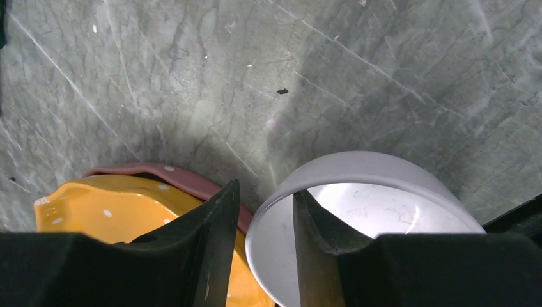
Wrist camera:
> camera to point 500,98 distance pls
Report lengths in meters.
0.124 m.
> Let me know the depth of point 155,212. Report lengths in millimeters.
173 mm.
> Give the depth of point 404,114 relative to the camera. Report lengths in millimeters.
139 mm.
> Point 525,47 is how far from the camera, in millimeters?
112 mm.
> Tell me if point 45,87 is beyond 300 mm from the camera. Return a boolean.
False
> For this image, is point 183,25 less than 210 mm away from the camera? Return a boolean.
True
